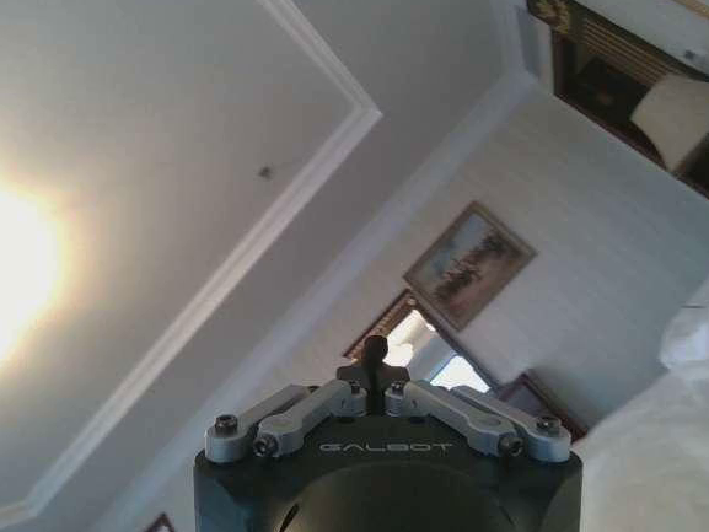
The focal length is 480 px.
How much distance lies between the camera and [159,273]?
110.21 inches

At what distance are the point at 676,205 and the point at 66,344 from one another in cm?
382.6

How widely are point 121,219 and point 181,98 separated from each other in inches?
26.74

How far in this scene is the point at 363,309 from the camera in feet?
12.708

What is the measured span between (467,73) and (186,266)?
2277 mm

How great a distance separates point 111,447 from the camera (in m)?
3.624

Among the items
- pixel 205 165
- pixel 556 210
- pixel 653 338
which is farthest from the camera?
pixel 556 210

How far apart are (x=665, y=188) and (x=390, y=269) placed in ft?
6.396

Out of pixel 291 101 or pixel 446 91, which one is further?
pixel 446 91

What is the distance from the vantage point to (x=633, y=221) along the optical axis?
319.9cm

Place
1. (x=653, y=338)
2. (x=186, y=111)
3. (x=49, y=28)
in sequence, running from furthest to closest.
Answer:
1. (x=653, y=338)
2. (x=186, y=111)
3. (x=49, y=28)

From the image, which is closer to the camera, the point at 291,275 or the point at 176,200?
the point at 176,200

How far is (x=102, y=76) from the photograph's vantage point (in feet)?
5.992

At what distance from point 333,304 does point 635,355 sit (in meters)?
2.179

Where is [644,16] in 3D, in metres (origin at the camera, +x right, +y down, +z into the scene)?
(1.266, -1.091, 2.104)

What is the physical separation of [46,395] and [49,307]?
2.597ft

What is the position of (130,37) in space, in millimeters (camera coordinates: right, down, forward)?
(-849, -869, 1796)

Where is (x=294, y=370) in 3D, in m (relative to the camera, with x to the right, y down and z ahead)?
(-0.506, 0.878, 4.036)

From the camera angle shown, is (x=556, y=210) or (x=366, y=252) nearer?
(x=556, y=210)

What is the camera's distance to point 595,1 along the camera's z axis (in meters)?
2.276

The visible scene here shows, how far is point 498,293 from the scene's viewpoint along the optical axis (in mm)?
3475

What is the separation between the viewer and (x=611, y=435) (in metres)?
1.095

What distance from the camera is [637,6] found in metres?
2.086
